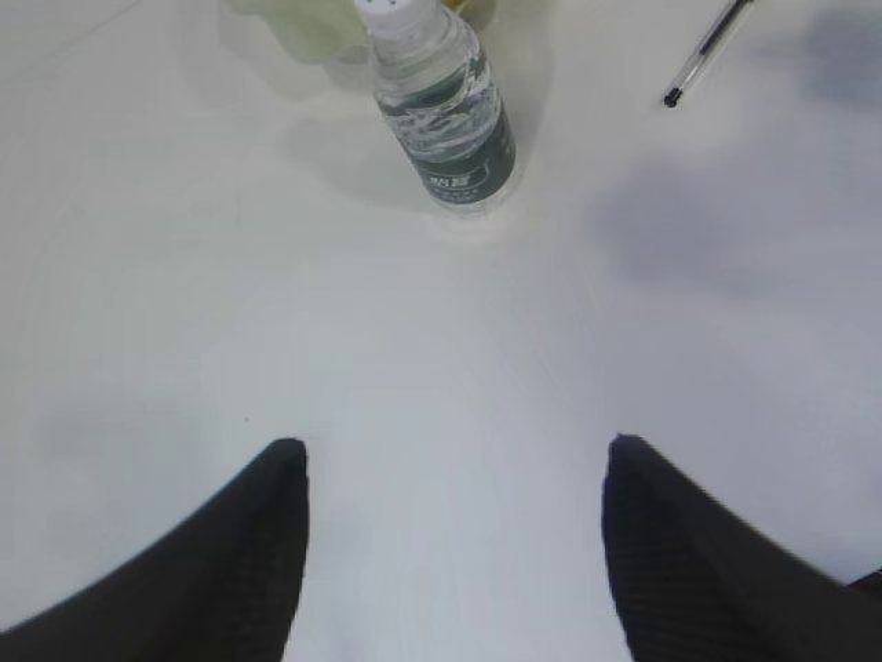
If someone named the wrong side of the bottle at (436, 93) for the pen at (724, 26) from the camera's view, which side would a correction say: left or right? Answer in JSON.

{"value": "right"}

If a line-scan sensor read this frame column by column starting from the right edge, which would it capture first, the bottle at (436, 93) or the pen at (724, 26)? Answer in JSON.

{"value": "the pen"}

